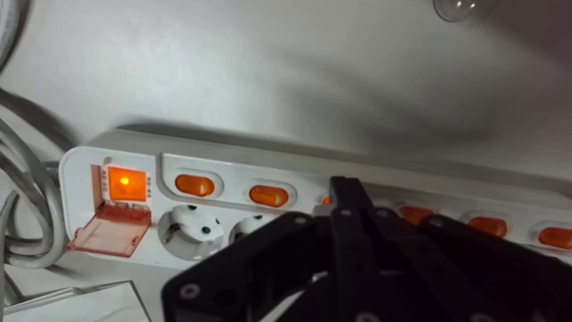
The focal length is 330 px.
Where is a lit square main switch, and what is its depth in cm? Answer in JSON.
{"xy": [127, 184], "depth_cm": 18.7}
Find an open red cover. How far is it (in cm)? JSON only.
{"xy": [114, 230], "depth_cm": 18.2}
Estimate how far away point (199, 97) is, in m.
0.202
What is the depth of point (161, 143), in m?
0.193
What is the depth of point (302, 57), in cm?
19.1
